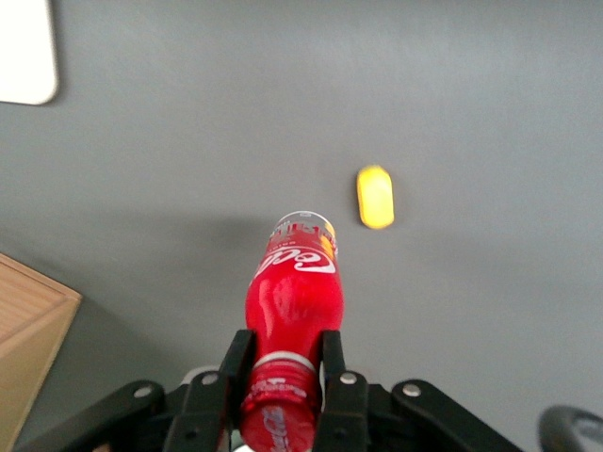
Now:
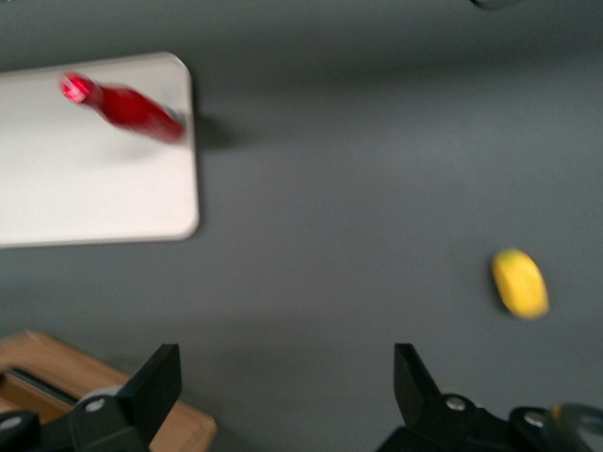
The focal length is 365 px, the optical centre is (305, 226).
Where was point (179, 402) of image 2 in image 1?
[44, 277]
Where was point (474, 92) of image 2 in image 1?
out of view
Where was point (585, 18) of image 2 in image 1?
out of view
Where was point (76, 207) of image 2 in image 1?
out of view
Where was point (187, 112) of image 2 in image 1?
out of view
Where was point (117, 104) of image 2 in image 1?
out of view
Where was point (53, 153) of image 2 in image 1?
out of view
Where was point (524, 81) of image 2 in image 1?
out of view
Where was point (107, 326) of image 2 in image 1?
out of view
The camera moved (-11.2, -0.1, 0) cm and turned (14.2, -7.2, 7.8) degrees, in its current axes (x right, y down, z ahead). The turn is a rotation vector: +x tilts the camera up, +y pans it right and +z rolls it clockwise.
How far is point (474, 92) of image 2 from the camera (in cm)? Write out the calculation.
Match in image 1: out of view, so can't triangulate
Depth by eye: about 47.6 cm
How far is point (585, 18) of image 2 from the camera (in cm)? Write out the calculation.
Match in image 1: out of view, so can't triangulate
Depth by eye: about 45.7 cm
